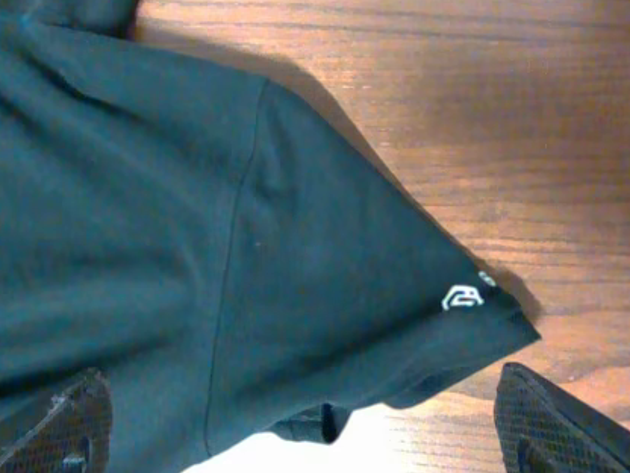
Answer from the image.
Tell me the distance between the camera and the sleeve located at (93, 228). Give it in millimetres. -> The sleeve located at (93, 228) sits about 265 mm away.
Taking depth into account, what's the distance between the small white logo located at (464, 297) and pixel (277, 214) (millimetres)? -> Around 100 mm.
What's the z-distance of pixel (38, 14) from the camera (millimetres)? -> Looks like 281 mm.
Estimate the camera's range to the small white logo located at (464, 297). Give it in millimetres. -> Close to 238 mm.
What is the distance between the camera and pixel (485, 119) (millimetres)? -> I'd say 247 mm.
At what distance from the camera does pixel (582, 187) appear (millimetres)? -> That's 239 mm.
